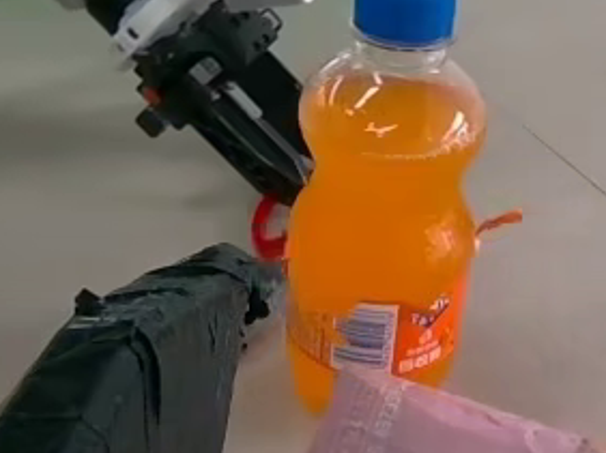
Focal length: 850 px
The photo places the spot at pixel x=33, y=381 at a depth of 71 millimetres.
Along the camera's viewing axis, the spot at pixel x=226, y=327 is 96 millimetres out.
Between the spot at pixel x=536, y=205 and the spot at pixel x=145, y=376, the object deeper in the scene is the spot at pixel x=536, y=205.
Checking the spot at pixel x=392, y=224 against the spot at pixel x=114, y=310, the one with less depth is the spot at pixel x=114, y=310.
